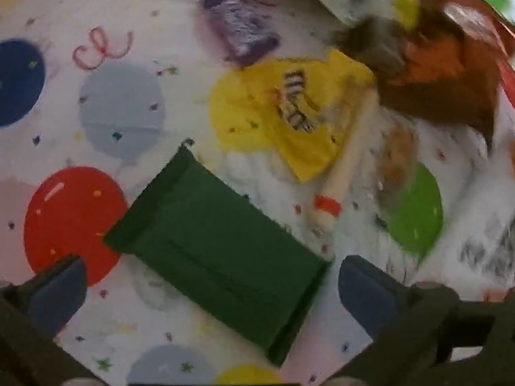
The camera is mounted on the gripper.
<question>Is the green packet wider than a width of 0.11 meters? (yes/no)</question>
<answer>no</answer>
<question>With the green packet as the goal, is the required motion of the yellow bag at column 297, row 109 to the left or to the right in the image?</question>
<answer>left</answer>
<question>In this photo, which way must the green packet travel vertically to reach the yellow bag at column 297, row 109: up or down?</question>
<answer>up</answer>
